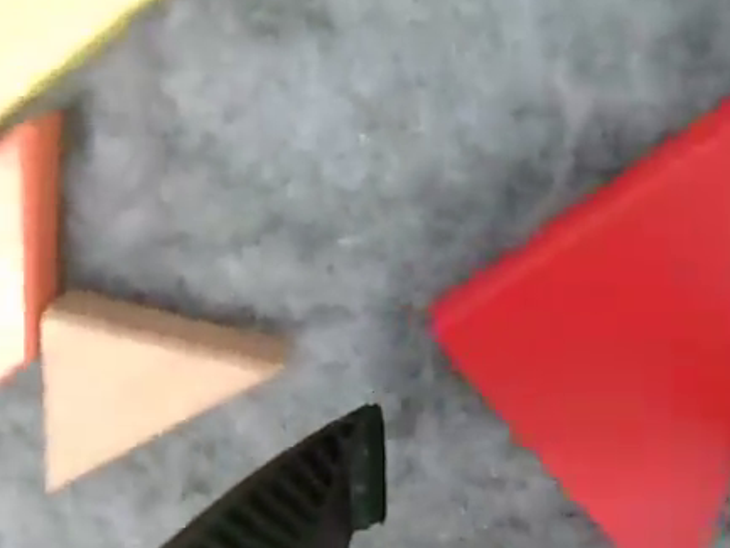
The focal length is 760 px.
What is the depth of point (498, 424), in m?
0.121
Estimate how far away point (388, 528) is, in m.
0.130
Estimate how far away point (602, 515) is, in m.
0.115
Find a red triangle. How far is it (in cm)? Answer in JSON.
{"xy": [665, 329], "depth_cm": 10.2}
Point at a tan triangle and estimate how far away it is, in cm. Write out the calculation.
Position in the image: (125, 380)
Endpoints: (106, 297), (174, 427)
Size in the image = √((174 − 106)² + (427 − 297)²) = 147 px
Physical size ≈ 2.1 cm
Depth = focal length × physical size / size in the image = 760 × 2.1 / 147 = 10.9 cm
